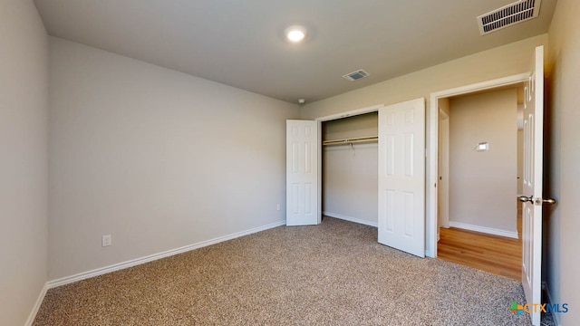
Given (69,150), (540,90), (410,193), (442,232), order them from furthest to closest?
(442,232)
(410,193)
(69,150)
(540,90)

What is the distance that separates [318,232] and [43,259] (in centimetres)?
331

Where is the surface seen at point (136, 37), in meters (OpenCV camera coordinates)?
(-1.53, -1.25, 2.26)

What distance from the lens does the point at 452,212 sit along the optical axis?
14.0 feet

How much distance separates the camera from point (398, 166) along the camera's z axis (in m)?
3.18

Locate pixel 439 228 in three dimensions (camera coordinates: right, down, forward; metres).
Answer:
(2.69, 1.18, 4.06)

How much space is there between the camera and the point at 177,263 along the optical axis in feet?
9.02

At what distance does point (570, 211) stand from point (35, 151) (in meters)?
3.96

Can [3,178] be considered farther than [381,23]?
No

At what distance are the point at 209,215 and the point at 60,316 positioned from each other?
1.76 metres

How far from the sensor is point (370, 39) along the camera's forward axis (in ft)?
7.52

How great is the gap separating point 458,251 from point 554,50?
2467 millimetres

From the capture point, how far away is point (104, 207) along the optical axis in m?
2.51

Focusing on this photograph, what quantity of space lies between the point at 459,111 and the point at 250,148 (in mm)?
3873

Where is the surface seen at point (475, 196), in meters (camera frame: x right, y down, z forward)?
(3.31, 0.61, 4.04)

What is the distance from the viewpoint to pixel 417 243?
9.63ft

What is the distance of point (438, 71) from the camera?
2.88 meters

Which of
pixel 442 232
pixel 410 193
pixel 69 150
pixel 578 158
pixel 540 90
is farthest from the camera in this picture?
pixel 442 232

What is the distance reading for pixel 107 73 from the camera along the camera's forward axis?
8.28 feet

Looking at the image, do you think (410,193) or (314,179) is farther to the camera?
(314,179)

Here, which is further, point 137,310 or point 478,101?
point 478,101

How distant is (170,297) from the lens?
2.04m

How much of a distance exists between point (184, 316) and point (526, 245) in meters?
2.96
